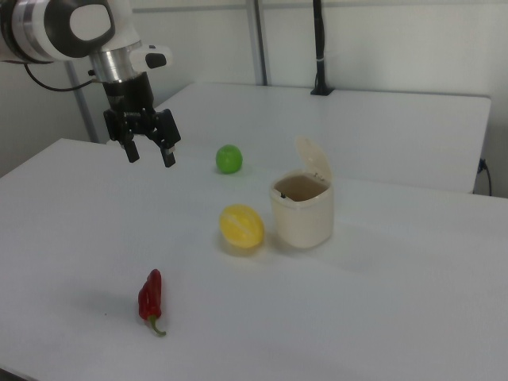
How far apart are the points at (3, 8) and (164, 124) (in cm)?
28.3
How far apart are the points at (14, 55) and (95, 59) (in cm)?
11.5
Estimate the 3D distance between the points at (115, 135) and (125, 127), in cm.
5.0
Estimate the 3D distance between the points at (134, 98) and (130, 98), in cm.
0.7
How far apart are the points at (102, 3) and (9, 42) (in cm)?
14.5
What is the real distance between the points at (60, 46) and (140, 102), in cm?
16.9
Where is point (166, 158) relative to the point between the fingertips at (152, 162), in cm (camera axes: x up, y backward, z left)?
0.5, 4.1, -3.4
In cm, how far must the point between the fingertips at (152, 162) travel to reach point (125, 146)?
5.6
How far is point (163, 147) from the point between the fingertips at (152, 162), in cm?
6.9
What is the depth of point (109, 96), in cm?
80.0
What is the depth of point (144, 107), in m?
0.81
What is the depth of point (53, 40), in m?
0.65
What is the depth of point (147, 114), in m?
0.81
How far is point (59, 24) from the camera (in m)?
0.65
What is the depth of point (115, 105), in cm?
80.3
